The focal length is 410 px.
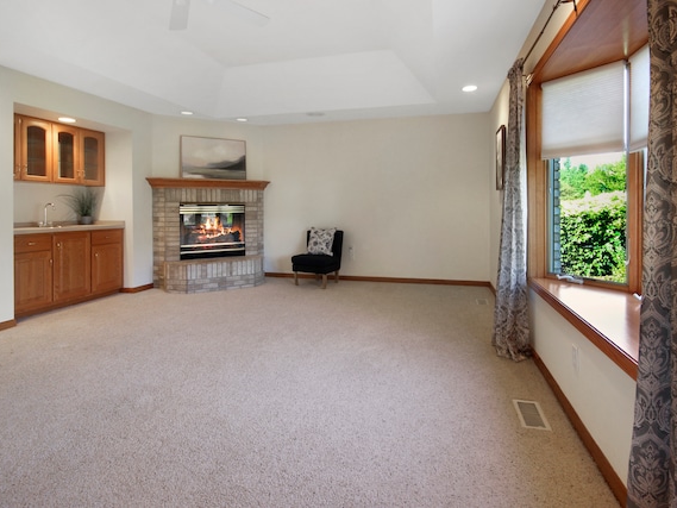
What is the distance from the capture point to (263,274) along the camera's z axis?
651cm

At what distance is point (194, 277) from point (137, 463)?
4088mm

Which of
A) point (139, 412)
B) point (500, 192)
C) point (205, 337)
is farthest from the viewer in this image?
point (500, 192)

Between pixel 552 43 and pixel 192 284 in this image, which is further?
pixel 192 284

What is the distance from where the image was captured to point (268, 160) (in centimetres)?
686

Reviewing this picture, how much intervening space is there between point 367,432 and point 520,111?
2441 millimetres

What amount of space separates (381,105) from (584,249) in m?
3.37

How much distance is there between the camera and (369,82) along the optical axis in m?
5.16

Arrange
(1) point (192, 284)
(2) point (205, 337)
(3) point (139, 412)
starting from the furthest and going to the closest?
(1) point (192, 284) > (2) point (205, 337) > (3) point (139, 412)

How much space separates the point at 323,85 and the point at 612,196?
12.4 feet

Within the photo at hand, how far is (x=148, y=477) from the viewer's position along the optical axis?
1684mm

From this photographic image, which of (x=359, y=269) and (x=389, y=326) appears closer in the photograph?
(x=389, y=326)

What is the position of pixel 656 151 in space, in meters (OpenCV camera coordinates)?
(0.86, -0.28, 1.11)

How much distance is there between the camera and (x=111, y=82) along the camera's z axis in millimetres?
4193

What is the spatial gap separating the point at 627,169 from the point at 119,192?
557 cm

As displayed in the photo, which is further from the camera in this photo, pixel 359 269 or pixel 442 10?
pixel 359 269

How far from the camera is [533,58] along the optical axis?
2953 millimetres

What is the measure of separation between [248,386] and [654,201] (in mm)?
2303

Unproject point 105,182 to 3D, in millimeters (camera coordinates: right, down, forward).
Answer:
(-3156, -966, 5454)

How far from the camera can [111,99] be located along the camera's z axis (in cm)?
489

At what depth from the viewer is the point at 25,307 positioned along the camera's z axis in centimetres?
415

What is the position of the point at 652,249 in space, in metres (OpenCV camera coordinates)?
(0.88, -0.01, 1.15)

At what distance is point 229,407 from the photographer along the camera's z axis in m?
2.32
